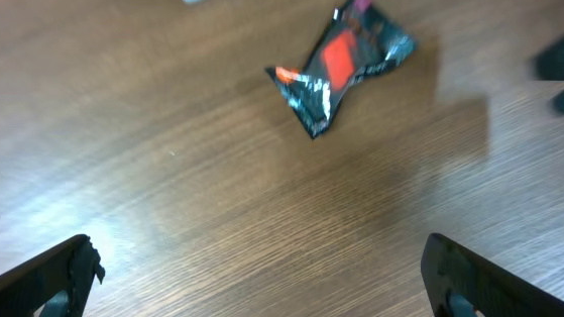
1. How far do the arm's fingertips sit from the dark packet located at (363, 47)? Use centimeters.
26.8 cm.
